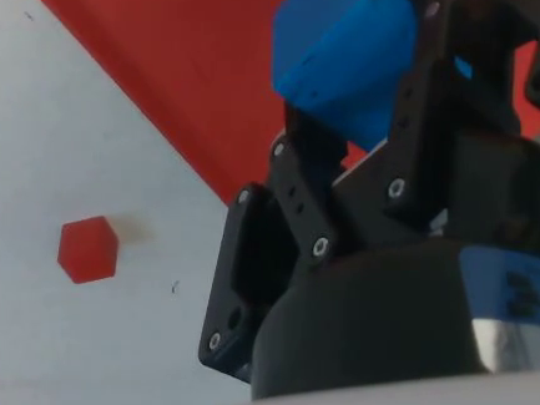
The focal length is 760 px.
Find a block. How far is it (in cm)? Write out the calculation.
Location: (90, 244)
Edge pixels: (58, 257), (118, 243)
Span in the image = sqrt((118 - 58)^2 + (257 - 243)^2) = 62 px
Actual span ≈ 4.1 cm
Distance = focal length * actual span / span in the image = 760 * 4.1 / 62 = 50.3 cm
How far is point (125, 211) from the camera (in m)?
0.50
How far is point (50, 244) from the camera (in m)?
0.52
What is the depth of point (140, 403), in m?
0.67
